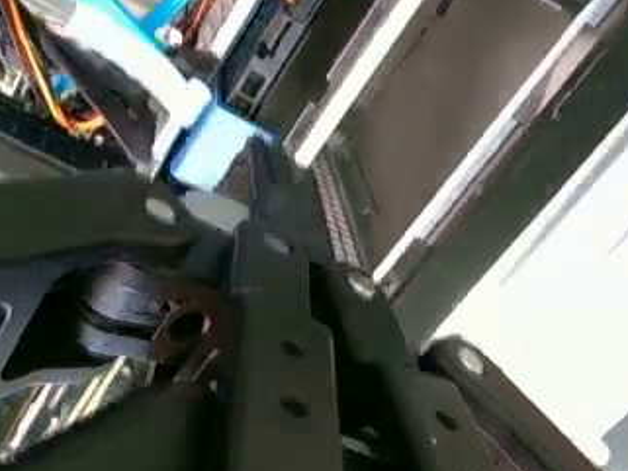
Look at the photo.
(1) Tell me the distance from the camera to pixel (45, 42).
Solution: About 0.298 metres.
(2) If I'm looking through this camera, how far away is pixel (177, 98)?
Solution: 0.166 metres, roughly.
(3) Is pixel (315, 200) nearer the camera than pixel (495, 342), or is it the reverse?
Solution: Pixel (315, 200) is in front.
(4) Which is nearer in depth, pixel (184, 411) or pixel (137, 288)?
Solution: Should be pixel (184, 411).
(5) Are the camera and pixel (617, 174) separated by more than 0.3 metres? Answer yes or no.
Solution: yes
(6) Find the real distance, not the image one, between pixel (315, 200) and pixel (495, 342).
Solution: About 0.360 metres, straight-line.
